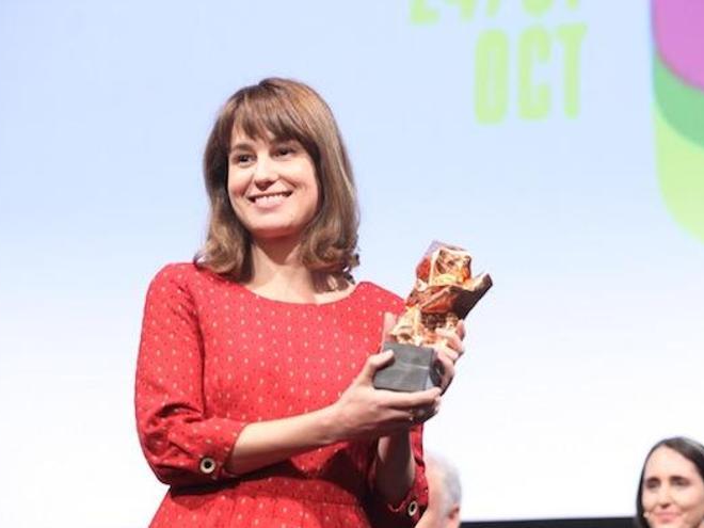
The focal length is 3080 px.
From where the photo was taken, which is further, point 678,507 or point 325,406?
point 678,507

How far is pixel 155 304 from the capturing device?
4105 mm

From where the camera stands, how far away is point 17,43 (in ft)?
29.3

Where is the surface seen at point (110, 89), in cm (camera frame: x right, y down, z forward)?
(-68, -49, 869)

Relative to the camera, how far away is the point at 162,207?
332 inches

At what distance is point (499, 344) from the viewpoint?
25.8 feet

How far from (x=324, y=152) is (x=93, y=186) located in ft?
14.6

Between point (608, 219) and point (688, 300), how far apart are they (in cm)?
30

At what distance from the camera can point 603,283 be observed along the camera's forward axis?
783 cm

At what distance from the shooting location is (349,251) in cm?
430

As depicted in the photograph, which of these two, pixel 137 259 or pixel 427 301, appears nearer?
pixel 427 301

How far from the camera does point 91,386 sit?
8383 mm

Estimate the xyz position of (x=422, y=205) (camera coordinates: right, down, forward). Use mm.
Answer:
(185, -153, 8038)

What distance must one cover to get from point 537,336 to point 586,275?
0.20 m

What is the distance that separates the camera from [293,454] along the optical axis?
12.5 feet

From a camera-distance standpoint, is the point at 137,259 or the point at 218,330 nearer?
the point at 218,330

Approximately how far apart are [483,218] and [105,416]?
120cm

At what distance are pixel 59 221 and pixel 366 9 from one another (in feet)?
3.47

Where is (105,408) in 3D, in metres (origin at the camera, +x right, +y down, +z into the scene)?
(-0.67, 0.39, 8.34)

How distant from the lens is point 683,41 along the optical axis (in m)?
7.90

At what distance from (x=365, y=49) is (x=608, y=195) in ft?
2.81
